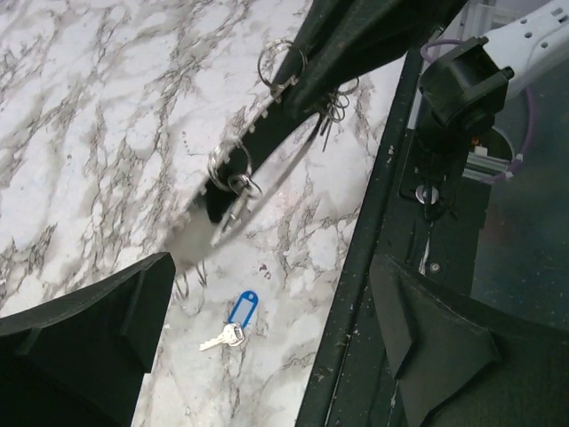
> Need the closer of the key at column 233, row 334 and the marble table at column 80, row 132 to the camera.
key
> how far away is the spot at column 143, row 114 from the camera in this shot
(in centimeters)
52.3
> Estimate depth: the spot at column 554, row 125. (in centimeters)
49.9
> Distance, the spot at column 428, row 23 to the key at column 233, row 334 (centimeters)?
35.7
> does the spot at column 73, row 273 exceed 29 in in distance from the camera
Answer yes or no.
no
